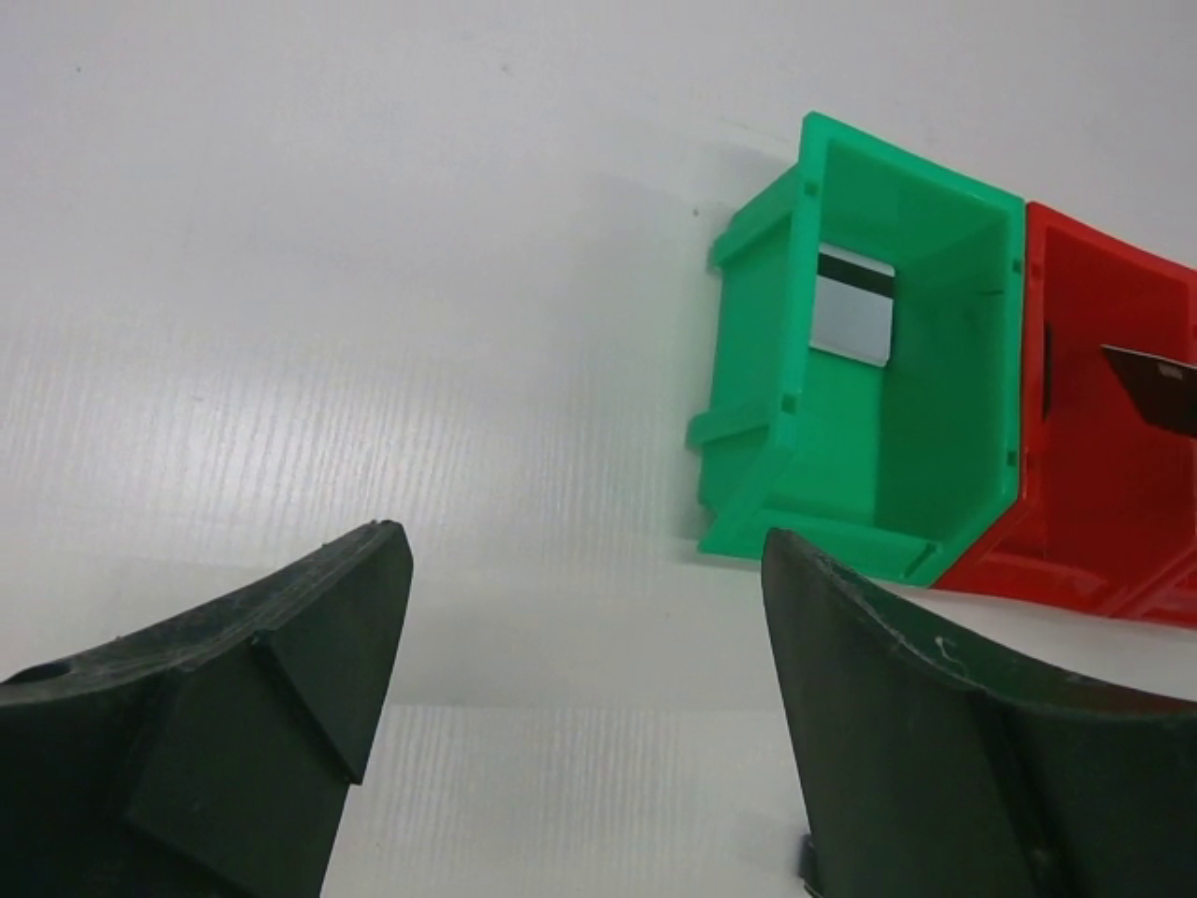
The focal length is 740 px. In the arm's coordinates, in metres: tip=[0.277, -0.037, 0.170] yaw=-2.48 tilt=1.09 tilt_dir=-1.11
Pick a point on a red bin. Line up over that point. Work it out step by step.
Red bin: at (1095, 537)
Going straight down, the gripper lands at: (460, 554)
Gap right in the picture ≈ 0.331 m
Gap up in the picture ≈ 0.012 m
Picture right, in the arm's axes = (cos(yaw), sin(yaw)) = (cos(-2.48), sin(-2.48)) = (-0.789, -0.614)
Picture up, in the arm's axes = (-sin(yaw), cos(yaw)) = (0.614, -0.789)
Move = gap right * picture right + gap up * picture up = 0.331 * (-0.789, -0.614) + 0.012 * (0.614, -0.789) = (-0.254, -0.213) m
New position = tip + move = (0.277, -0.037) + (-0.254, -0.213) = (0.023, -0.250) m
Length of the move = sqrt((-0.254)^2 + (-0.213)^2) = 0.331 m
Lined up to begin with (within 0.02 m)? 0.331 >= 0.02, so no
